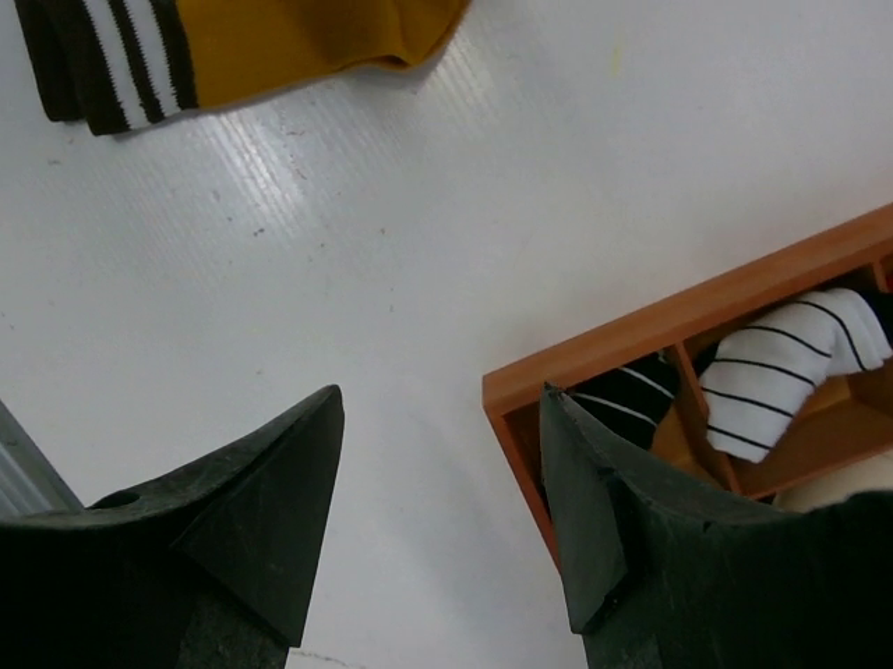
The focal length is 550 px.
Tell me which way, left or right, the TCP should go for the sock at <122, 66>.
left
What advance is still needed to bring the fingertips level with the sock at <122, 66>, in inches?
7.2
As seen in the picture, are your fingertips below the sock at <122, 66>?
yes
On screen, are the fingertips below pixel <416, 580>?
no
